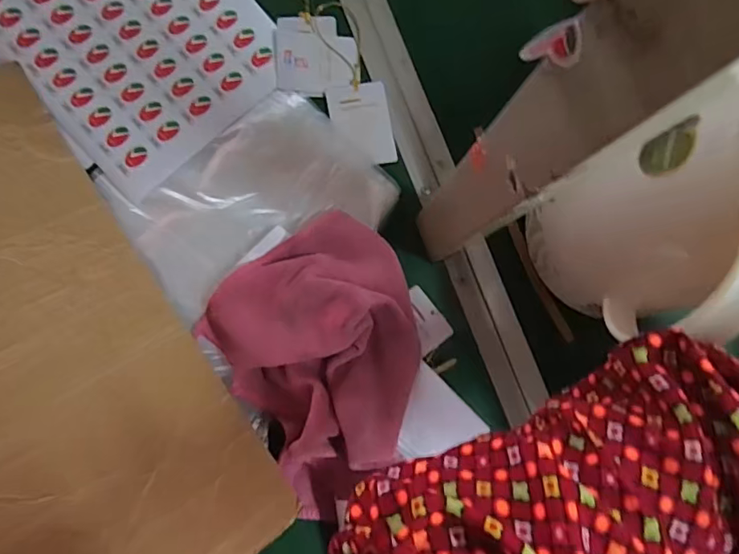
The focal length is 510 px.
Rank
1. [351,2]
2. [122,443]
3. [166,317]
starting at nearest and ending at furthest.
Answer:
[122,443], [166,317], [351,2]

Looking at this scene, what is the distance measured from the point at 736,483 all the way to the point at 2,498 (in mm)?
399

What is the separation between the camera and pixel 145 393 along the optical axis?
1.238 feet

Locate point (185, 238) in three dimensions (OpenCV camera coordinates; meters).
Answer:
(-0.150, -0.032, 0.417)

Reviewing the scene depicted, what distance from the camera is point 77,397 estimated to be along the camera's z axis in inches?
14.15

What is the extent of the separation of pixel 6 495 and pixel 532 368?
1.273 ft

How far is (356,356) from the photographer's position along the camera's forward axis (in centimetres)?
39.5

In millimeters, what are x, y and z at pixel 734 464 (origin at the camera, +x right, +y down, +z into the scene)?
(159, 82, 223)

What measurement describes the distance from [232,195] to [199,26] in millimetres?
157

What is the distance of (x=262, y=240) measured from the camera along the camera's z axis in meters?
0.42

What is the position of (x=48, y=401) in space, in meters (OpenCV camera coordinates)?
(-0.219, 0.085, 0.351)

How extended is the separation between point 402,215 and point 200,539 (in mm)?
286

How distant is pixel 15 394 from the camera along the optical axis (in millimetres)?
345

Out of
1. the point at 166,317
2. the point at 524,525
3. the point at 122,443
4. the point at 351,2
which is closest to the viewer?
the point at 524,525

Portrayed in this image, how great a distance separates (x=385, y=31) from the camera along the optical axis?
1.510 feet

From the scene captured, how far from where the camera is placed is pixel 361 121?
1.461 ft

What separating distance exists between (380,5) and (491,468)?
405 mm

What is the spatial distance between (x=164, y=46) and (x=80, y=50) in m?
0.07

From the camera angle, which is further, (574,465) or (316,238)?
(316,238)

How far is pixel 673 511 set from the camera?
0.21 metres

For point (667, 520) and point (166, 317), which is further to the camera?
point (166, 317)

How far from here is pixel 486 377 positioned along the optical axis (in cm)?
44.2
